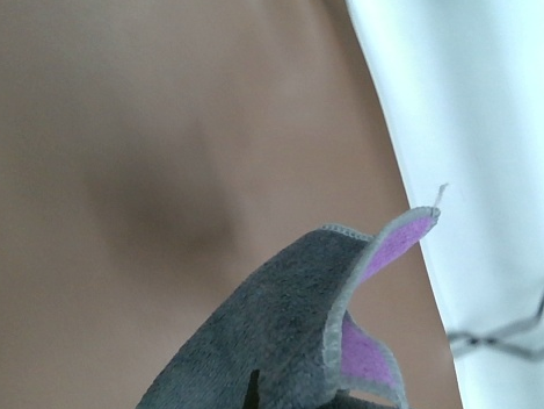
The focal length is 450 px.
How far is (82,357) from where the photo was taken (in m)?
0.427

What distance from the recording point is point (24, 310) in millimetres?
422

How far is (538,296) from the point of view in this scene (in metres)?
0.542

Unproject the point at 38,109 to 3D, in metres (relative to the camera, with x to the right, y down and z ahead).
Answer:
(-0.218, -0.088, 0.443)

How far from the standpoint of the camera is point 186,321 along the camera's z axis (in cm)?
45.0

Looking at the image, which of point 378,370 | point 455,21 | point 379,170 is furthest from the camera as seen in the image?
point 455,21

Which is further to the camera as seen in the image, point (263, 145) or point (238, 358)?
point (263, 145)

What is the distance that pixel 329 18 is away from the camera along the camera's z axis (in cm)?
51.3

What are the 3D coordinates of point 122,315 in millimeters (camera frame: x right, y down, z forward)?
(-143, 107, 439)

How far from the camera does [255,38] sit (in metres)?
0.494

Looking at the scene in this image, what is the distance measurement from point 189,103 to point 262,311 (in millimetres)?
340

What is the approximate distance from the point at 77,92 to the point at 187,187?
0.136 metres

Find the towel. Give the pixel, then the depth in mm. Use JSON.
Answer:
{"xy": [283, 334], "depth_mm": 154}

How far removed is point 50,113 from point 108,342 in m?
0.224

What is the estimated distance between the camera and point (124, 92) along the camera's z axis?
0.461m

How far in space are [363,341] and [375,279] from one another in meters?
0.356

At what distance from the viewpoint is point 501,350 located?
0.522 metres
